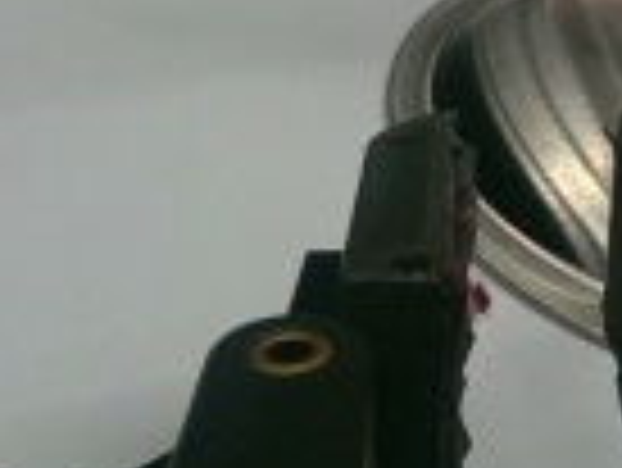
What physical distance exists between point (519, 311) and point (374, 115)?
5.8 cm

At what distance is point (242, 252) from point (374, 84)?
5.8 centimetres

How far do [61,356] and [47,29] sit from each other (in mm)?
93

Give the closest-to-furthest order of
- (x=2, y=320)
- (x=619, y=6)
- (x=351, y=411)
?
(x=351, y=411) < (x=2, y=320) < (x=619, y=6)

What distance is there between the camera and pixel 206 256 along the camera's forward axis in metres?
0.175

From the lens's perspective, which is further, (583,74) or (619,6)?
(619,6)

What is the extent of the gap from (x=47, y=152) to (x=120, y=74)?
0.028m

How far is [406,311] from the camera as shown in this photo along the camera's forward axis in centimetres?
7.7

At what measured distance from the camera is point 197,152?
0.196m

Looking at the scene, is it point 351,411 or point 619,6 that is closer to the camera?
point 351,411

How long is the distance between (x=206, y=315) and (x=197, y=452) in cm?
10.2

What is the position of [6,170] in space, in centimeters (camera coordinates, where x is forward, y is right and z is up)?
(19.0, -5.5, 1.2)

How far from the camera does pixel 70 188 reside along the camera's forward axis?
0.614ft

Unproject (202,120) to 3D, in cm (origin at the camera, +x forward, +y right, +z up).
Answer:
(20.3, -2.1, 2.3)

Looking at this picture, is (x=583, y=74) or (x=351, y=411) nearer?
(x=351, y=411)

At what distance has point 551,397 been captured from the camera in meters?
0.156

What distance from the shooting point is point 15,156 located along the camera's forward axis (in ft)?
0.632

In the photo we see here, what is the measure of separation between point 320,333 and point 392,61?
0.156m

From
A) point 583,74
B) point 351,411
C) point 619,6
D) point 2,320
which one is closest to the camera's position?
point 351,411

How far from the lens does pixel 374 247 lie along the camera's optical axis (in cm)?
8.1

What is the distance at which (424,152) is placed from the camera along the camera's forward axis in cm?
9.5

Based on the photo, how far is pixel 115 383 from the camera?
15.6 centimetres

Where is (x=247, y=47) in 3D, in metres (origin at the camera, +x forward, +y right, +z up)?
(0.223, -0.014, 0.042)
